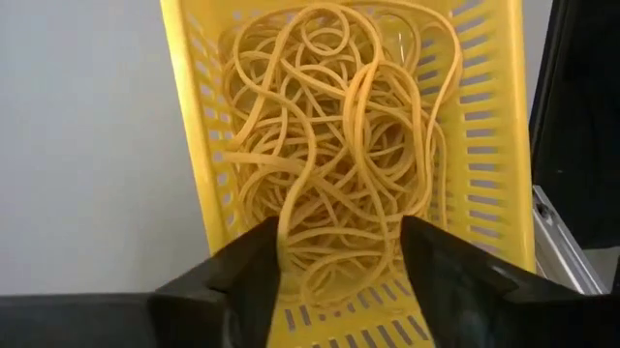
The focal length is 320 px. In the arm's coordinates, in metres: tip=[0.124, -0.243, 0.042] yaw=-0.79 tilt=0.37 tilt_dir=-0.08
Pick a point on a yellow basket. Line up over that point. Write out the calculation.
Yellow basket: at (482, 117)
Spot straight below the gripper: (320, 216)
Offset right in the picture ≈ 0.065 m
Offset up in the picture ≈ 0.041 m
Picture right, in the arm's axes = (cos(yaw), sin(yaw)) = (cos(-0.79), sin(-0.79)) = (0.704, -0.710)
Picture up, in the arm's axes = (-sin(yaw), cos(yaw)) = (0.710, 0.704)
Move = offset right × picture right + offset up × picture up = 0.065 × (0.704, -0.710) + 0.041 × (0.710, 0.704) = (0.075, -0.017) m
New position = tip + move = (0.124, -0.243) + (0.075, -0.017) = (0.199, -0.260) m
Length of the move = √(0.075² + (-0.017)²) = 0.077 m
Lined up already (within 0.02 m)? 0.077 ≥ 0.02, so no
